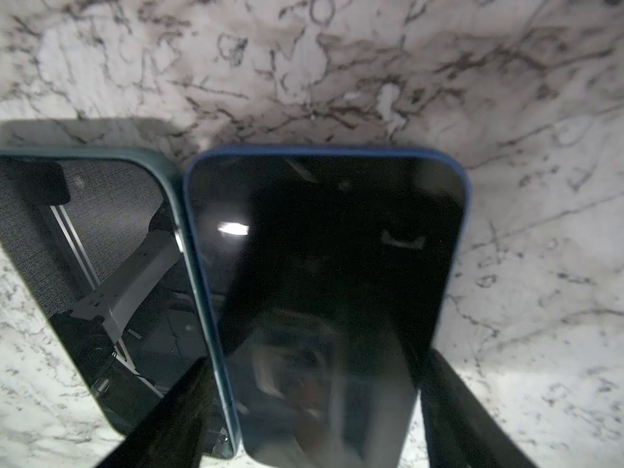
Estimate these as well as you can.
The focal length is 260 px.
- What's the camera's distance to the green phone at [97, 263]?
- 8.5 cm
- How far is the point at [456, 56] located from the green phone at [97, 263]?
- 11.7 cm
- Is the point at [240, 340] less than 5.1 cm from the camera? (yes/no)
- No
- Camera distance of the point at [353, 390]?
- 9.8 cm
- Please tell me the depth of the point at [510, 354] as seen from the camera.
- 9.4 cm
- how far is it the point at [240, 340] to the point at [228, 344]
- 0.6 cm
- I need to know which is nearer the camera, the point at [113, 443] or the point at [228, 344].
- The point at [228, 344]
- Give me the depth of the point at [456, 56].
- 5.7 cm
